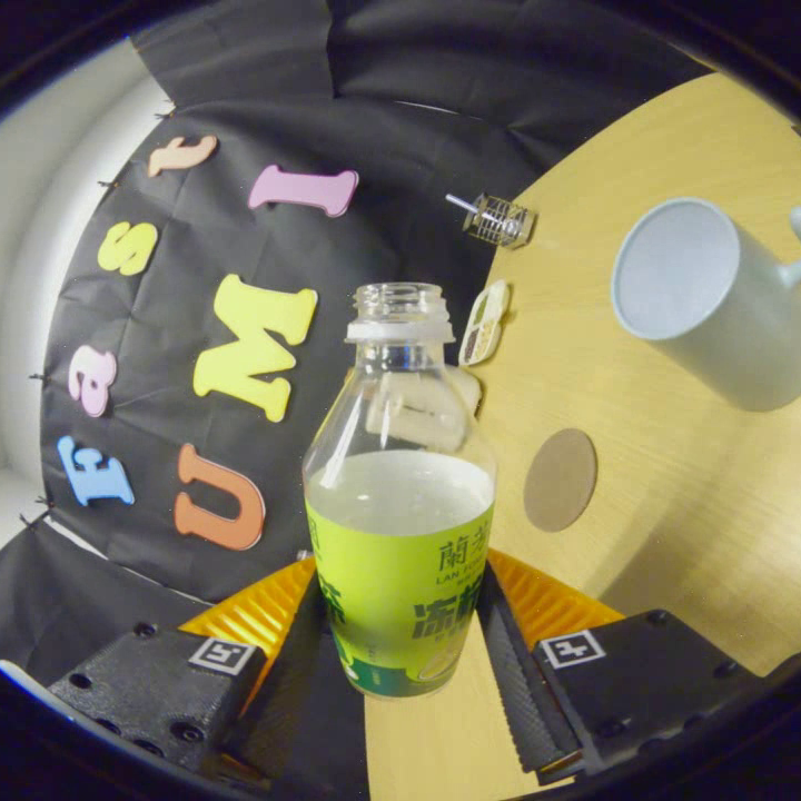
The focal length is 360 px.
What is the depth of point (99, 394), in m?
0.79
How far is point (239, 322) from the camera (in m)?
0.76
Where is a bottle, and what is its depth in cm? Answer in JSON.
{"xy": [398, 463], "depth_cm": 9.2}
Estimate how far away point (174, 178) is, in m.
0.65
